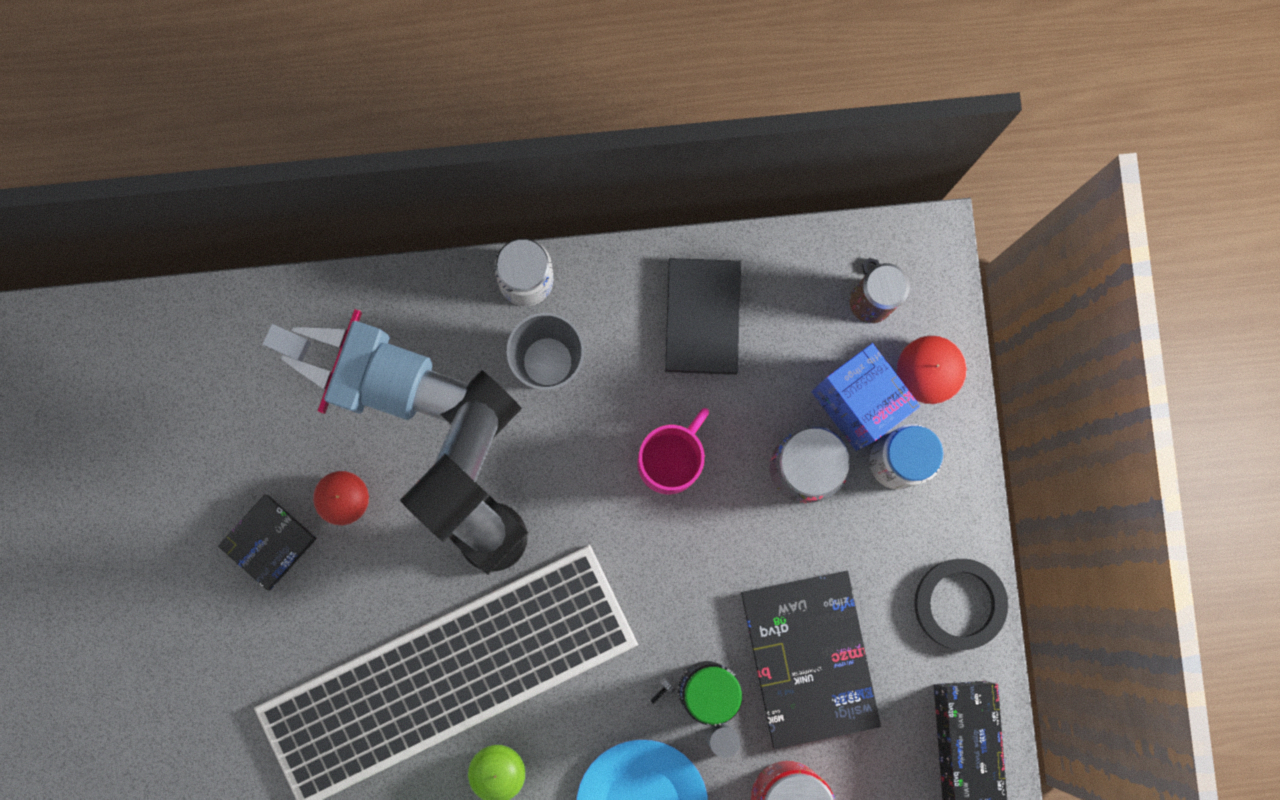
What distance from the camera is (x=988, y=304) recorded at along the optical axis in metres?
3.132

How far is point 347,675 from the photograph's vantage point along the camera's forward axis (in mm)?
2370

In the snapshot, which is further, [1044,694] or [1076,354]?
[1044,694]

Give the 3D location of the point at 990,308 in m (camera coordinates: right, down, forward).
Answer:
(0.539, -0.141, 3.130)

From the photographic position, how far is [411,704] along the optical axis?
2.369 meters

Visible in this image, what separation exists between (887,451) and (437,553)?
544mm

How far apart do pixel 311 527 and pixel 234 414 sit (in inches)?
6.41

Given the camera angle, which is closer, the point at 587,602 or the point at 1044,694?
the point at 587,602

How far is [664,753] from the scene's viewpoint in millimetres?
2373

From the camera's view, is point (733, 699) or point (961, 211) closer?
point (733, 699)

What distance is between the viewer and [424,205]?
237.8cm

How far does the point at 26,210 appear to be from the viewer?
2.185 m

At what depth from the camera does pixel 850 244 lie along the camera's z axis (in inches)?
96.38

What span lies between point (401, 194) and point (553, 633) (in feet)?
1.768

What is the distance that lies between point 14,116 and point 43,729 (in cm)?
114.4

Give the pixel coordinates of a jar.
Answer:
(810, 464)

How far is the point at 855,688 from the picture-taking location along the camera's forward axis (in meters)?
2.376

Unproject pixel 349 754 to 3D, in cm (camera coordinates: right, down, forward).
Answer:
(-33.7, 41.1, 236.2)
